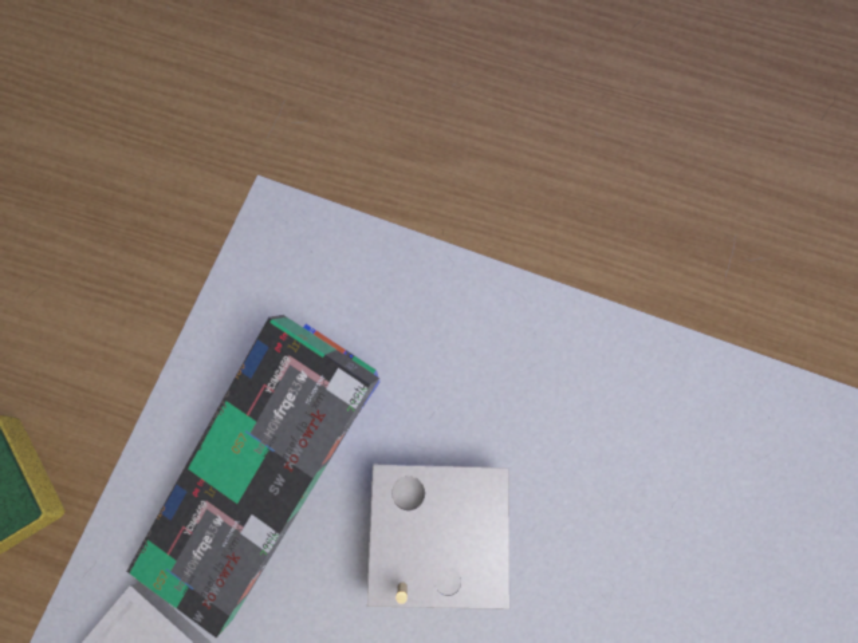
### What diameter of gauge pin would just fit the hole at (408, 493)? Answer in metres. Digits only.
0.019

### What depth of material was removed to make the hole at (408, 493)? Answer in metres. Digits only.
0.019

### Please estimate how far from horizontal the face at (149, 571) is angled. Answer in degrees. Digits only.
23

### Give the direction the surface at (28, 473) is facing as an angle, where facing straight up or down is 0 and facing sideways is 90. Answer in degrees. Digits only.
89

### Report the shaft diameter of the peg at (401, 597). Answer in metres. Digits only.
0.005

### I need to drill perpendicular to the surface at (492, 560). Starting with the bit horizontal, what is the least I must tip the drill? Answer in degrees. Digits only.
90

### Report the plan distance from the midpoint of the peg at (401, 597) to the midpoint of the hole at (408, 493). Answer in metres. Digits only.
0.049

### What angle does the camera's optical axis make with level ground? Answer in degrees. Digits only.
76

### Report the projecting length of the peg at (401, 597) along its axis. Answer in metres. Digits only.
0.032

